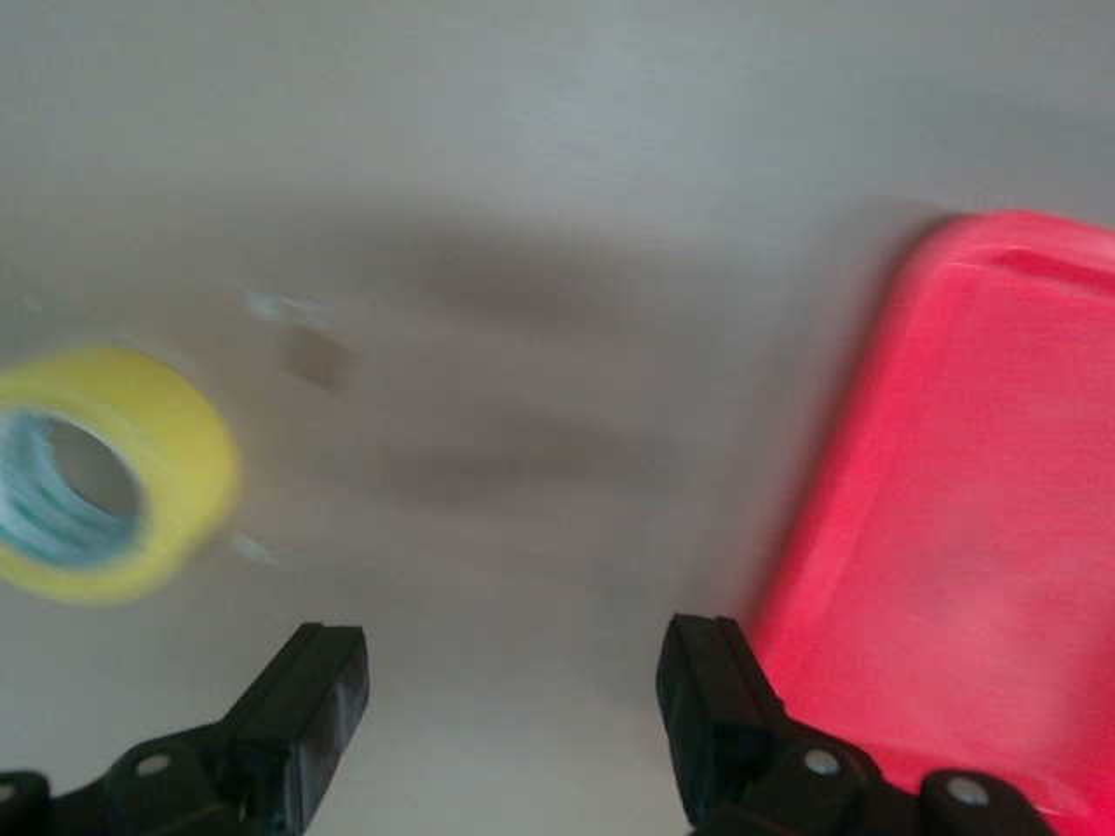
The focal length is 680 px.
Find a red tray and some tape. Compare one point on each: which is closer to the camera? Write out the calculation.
Red tray: at (934, 627), depth: about 35.5 cm
Tape: at (75, 549), depth: about 31.7 cm
Comparison: 31.7 < 35.5
Answer: tape
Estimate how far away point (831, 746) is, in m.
0.111
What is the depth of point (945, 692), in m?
0.369
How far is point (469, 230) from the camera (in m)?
0.293
